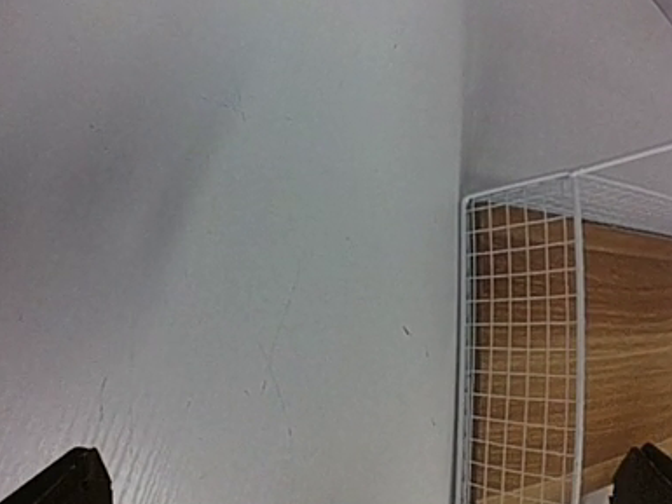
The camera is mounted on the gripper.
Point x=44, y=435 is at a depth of 21.4 centimeters.
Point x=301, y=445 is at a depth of 27.3 centimeters.
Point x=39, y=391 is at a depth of 21.5 centimeters.
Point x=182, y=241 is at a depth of 25.3 centimeters.
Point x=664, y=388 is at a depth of 43.0 centimeters.
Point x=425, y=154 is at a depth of 32.9 centimeters.
